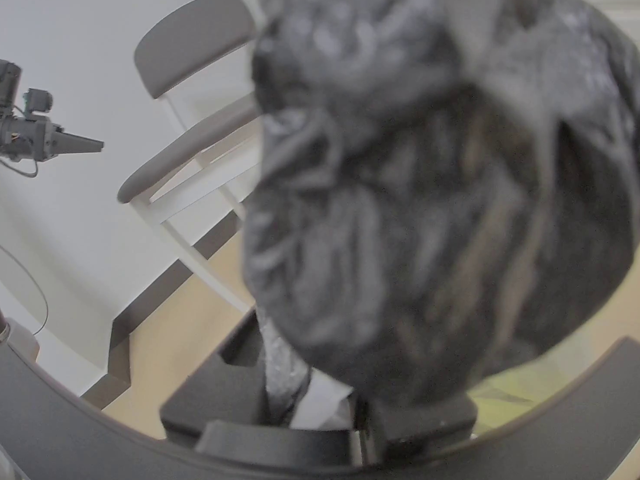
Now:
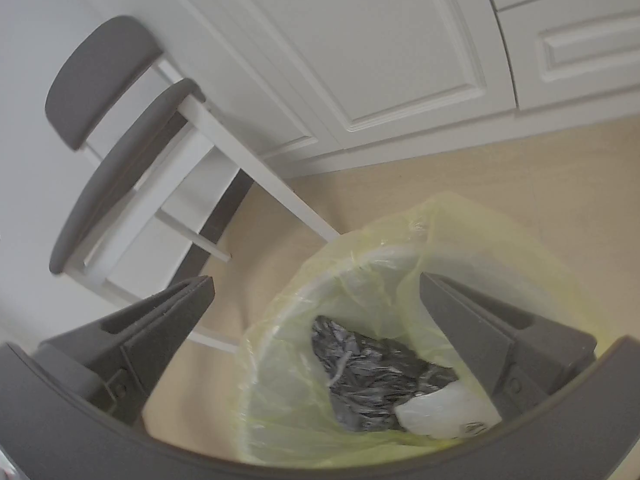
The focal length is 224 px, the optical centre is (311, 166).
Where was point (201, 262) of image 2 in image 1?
[231, 227]
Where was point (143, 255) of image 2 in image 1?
[183, 209]
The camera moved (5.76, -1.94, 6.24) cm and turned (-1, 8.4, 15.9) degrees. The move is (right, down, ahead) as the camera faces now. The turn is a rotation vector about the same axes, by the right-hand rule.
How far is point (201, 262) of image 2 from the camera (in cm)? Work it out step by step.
Same point in image 1: (231, 227)
Lens distortion: too large to triangulate
Depth ≈ 81.6 cm
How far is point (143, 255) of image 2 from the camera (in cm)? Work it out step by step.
Same point in image 1: (183, 209)
Lens distortion: too large to triangulate
Depth ≈ 67.1 cm
